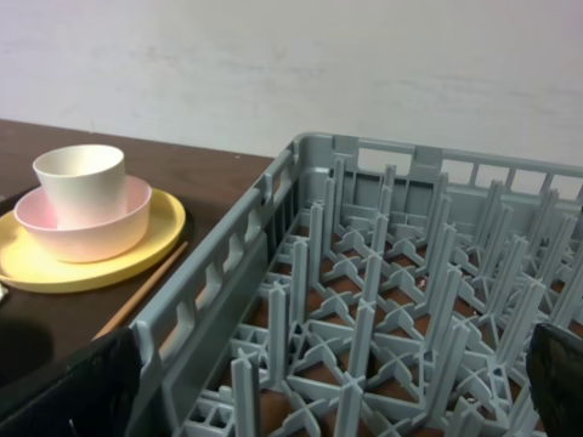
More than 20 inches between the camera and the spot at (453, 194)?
no
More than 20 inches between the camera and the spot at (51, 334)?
no
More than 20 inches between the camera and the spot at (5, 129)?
yes
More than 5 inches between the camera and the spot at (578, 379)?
no
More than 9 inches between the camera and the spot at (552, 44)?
yes
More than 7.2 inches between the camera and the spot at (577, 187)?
yes
